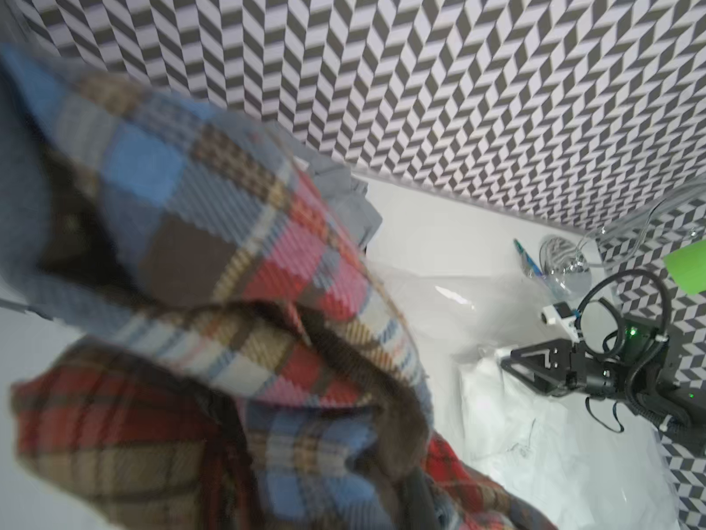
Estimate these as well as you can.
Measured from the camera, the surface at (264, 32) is 0.38m away.
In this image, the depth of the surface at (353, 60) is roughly 0.42m.
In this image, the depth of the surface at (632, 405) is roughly 0.39m.
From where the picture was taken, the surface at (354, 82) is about 0.45m away.
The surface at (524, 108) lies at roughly 0.49m from the camera.
